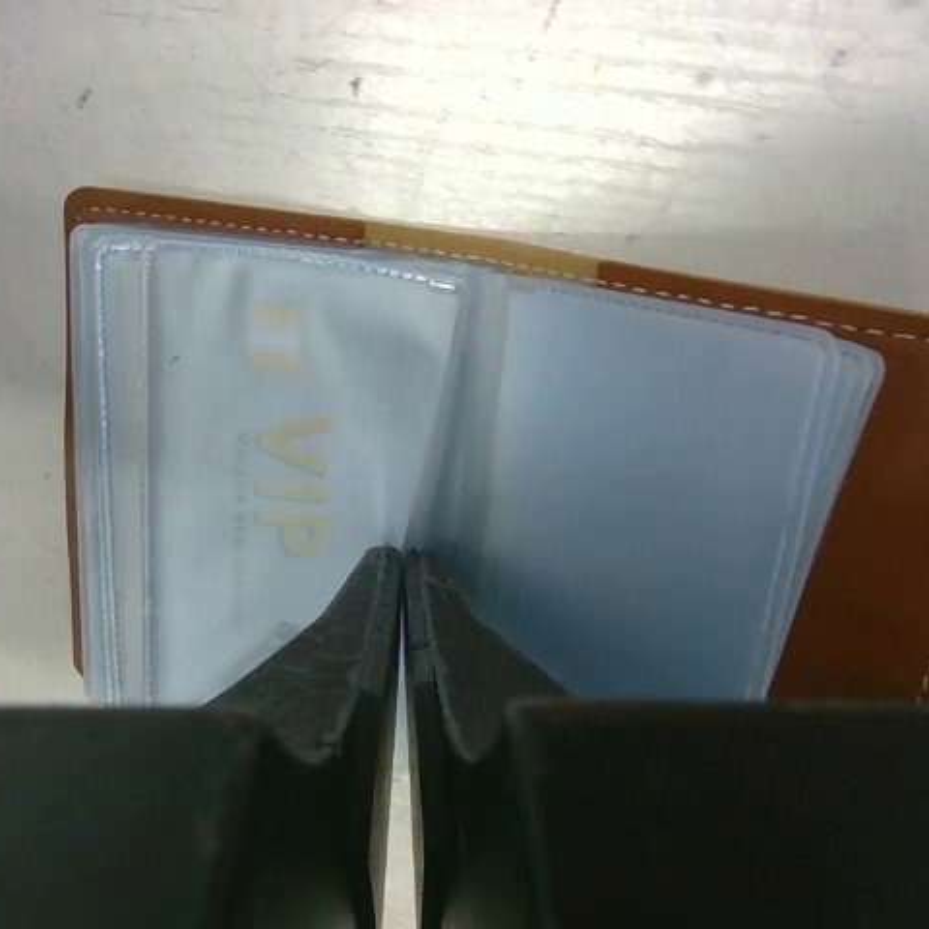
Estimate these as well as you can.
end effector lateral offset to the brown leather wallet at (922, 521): right by 8.0 cm
